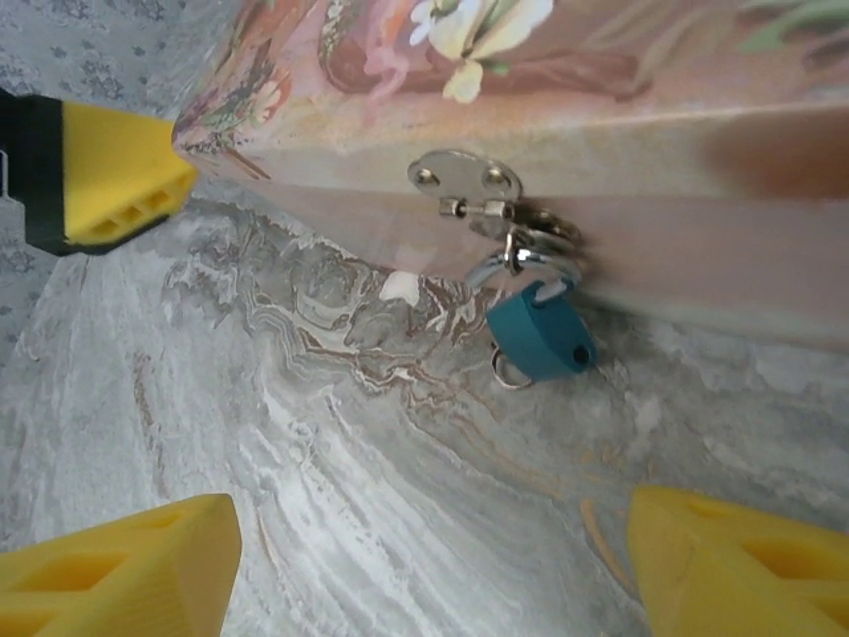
The straight-line distance between the teal padlock at <540, 336> and the pink illustrated book box at <557, 80> is 6 cm.
From the image, the width of the teal padlock at <540, 336> is estimated at 2 cm.
Looking through the camera, the metal hasp at <464, 179> is about 9 cm away.
In this image, the depth of the pink illustrated book box at <557, 80> is roughly 7 cm.
